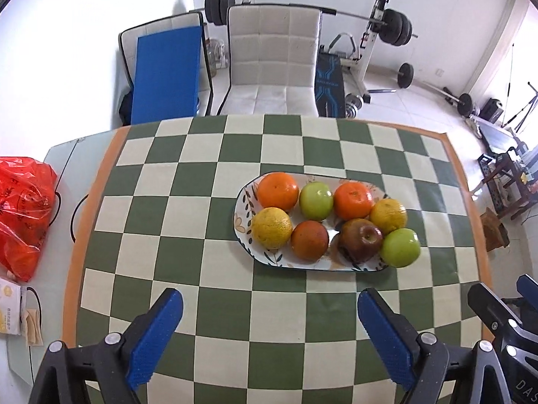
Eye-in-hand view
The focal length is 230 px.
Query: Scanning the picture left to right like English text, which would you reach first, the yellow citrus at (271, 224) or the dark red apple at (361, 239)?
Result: The yellow citrus.
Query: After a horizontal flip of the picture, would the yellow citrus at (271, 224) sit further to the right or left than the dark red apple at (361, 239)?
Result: Right.
